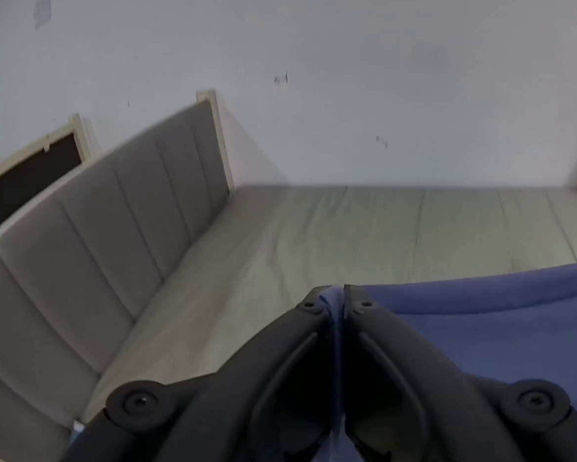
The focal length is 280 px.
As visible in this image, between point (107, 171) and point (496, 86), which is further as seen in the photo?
point (496, 86)

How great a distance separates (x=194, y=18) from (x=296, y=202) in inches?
29.31

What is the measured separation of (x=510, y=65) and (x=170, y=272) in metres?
1.21

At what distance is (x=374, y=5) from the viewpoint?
603 mm

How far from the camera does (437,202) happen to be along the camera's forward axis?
832 millimetres

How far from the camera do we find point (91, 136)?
47.56 inches

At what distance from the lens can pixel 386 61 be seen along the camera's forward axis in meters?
0.70

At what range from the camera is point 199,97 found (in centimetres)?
90.2

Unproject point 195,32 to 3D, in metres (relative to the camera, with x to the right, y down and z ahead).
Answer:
(-0.356, -0.656, 0.784)

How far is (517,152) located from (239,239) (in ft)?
3.26

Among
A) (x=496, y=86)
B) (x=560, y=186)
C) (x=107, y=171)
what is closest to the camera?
(x=107, y=171)

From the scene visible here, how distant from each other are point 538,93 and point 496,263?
0.61m

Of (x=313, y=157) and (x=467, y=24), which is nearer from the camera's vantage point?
(x=467, y=24)

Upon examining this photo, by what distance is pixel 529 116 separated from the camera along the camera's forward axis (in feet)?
2.14

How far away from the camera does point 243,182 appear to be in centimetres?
111.9

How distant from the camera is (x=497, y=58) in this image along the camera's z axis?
0.58 metres

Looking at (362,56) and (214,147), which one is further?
(214,147)

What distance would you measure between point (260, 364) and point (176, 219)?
77.3 centimetres

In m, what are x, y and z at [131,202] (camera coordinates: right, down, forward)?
(-0.372, -0.049, 0.610)

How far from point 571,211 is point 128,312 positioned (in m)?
1.36

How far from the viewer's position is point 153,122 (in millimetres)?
1055

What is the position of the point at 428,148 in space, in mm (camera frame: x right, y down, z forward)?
(471, -267, 838)

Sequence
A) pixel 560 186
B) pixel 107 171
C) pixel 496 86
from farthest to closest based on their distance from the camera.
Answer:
pixel 560 186 → pixel 496 86 → pixel 107 171
